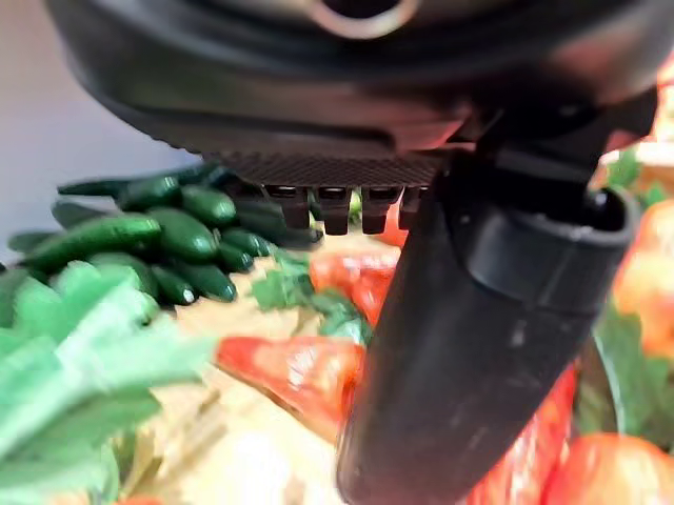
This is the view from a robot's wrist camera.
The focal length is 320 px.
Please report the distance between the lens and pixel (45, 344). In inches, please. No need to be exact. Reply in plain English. The distance between the lens and pixel (45, 344) is 7 inches.
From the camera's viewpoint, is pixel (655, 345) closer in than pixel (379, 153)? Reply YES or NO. NO
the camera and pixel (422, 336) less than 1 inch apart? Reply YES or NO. NO
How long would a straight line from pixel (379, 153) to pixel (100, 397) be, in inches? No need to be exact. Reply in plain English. Measured point to point, pixel (379, 153) and pixel (100, 397) are 8 inches apart.
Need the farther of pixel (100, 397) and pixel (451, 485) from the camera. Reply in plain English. Comparing how far pixel (100, 397) and pixel (451, 485) are from the camera, the farther is pixel (100, 397).
